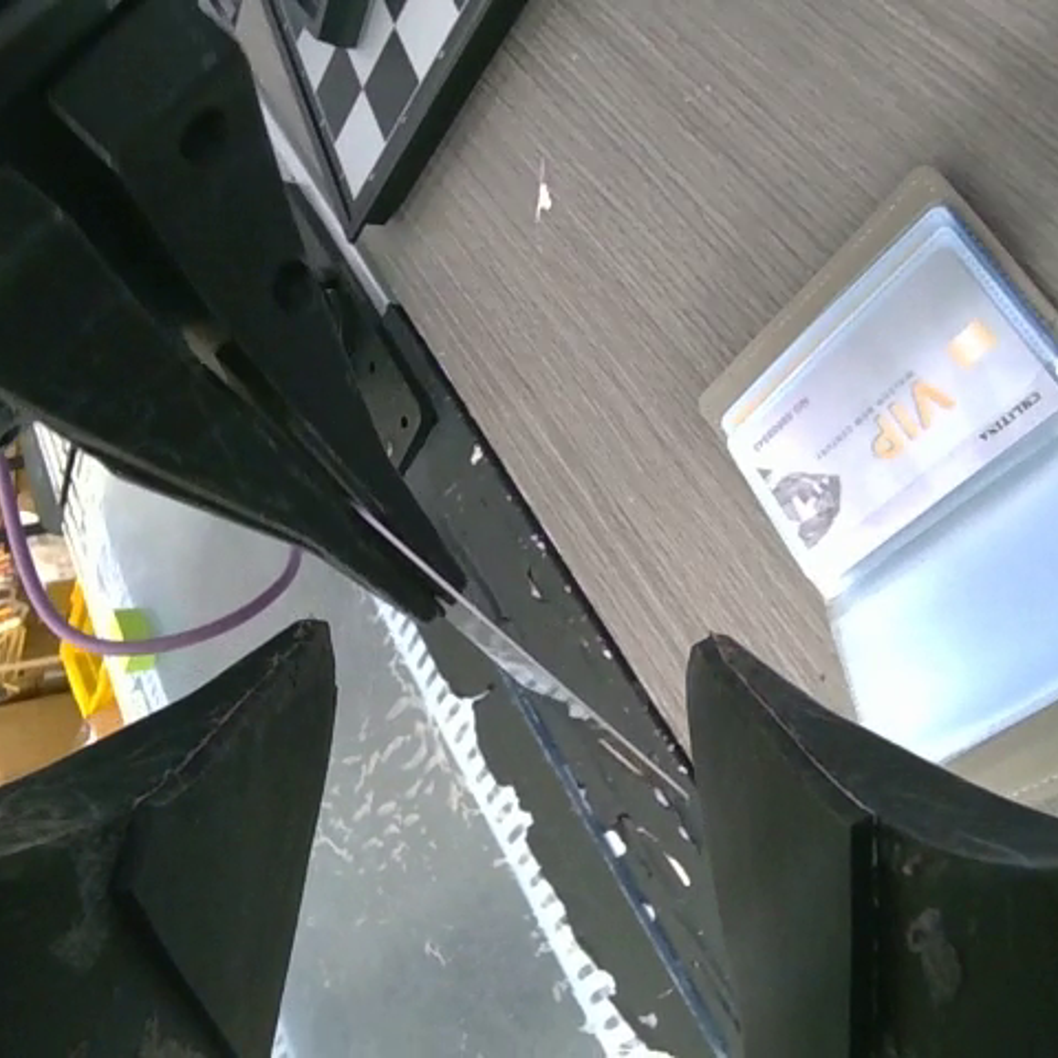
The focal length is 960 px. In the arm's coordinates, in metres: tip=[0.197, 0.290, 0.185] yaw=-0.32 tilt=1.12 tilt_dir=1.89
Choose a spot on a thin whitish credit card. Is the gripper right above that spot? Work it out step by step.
Thin whitish credit card: pixel (865, 428)
Spot straight below the gripper: (973, 572)
Error right in the picture: about -0.036 m
Error up in the picture: about 0.038 m
Picture right, in the arm's axes = (cos(yaw), sin(yaw)) = (cos(-0.32), sin(-0.32)) = (0.949, -0.315)
Picture up, in the arm's axes = (-sin(yaw), cos(yaw)) = (0.315, 0.949)
Move = error right * picture right + error up * picture up = -0.036 * (0.949, -0.315) + 0.038 * (0.315, 0.949) = (-0.022, 0.047) m
Target = tip + move = (0.197, 0.290) + (-0.022, 0.047) = (0.175, 0.337) m
Distance to move = sqrt((-0.022)^2 + 0.047^2) = 0.052 m
Lined up (within 0.02 m)? 0.052 >= 0.02, so no
